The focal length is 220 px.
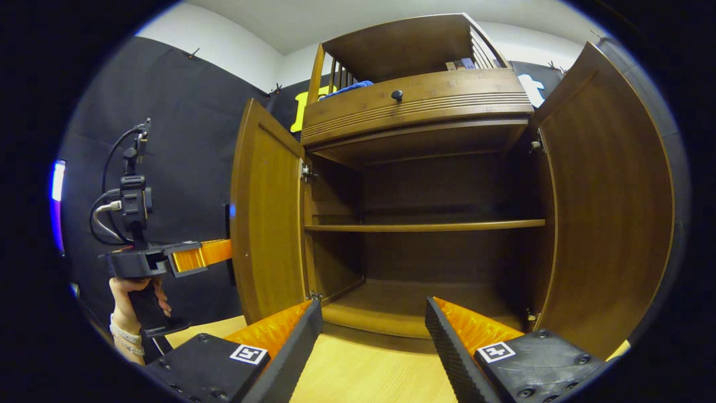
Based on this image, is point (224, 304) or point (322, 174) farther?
point (224, 304)

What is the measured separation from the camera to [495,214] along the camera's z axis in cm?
60.7

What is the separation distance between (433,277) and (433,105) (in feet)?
2.038

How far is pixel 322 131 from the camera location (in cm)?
51.0

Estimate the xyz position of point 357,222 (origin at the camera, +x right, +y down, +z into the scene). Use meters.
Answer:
(-0.001, 0.086, 0.775)

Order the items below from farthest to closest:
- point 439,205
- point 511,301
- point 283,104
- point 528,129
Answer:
1. point 283,104
2. point 439,205
3. point 511,301
4. point 528,129

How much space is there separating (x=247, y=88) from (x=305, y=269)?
49.09 inches

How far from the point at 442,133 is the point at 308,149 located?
333 millimetres

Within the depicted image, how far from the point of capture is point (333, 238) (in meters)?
0.634

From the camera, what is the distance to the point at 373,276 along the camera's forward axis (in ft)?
2.560

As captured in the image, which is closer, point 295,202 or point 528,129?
point 528,129

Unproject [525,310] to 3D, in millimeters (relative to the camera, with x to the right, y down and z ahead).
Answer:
(376, 283, 312)

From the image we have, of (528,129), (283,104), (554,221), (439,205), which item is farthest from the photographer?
(283,104)

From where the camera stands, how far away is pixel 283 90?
1.175m

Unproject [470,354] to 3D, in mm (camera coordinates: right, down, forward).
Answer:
(49, 78, 61)

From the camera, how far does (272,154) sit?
400 millimetres

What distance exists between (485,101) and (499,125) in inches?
2.45

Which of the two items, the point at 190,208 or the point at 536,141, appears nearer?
the point at 536,141

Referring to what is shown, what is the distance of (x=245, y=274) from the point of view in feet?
0.953

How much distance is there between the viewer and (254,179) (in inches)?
13.53

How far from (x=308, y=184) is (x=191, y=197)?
634mm

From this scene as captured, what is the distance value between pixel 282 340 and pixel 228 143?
1.138m

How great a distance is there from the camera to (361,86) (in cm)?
51.4
